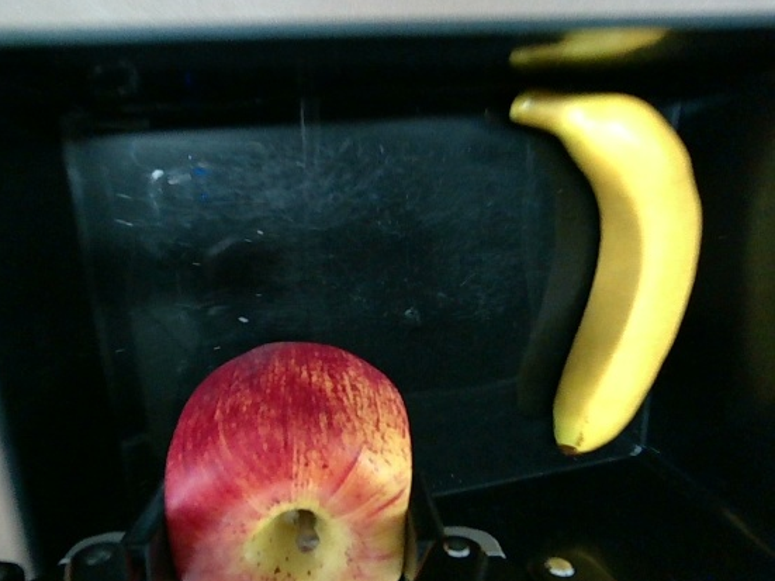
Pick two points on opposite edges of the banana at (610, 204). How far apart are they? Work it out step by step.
Real size ~ 15.9 cm
Edge pixels: (595, 95), (639, 405)
Apparent size = sqrt((639 - 595)**2 + (405 - 95)**2) = 313 px
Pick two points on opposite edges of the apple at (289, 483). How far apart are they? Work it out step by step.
Real size ~ 6.2 cm
Edge pixels: (165, 483), (410, 483)
Apparent size = 410 - 165 = 245 px
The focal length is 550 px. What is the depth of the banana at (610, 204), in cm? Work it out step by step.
Distance = focal length * real size / apparent size = 550 * 15.9 / 313 = 27.9 cm
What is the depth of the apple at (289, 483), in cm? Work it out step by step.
Distance = focal length * real size / apparent size = 550 * 6.2 / 245 = 13.9 cm
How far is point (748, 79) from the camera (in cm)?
24.9
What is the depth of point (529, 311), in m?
0.299
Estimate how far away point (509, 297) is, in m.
0.294
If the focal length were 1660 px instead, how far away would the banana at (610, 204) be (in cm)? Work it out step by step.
Distance = focal length * real size / apparent size = 1660 * 15.9 / 313 = 84.3 cm
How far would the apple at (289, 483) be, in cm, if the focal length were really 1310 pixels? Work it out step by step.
Distance = focal length * real size / apparent size = 1310 * 6.2 / 245 = 33.2 cm
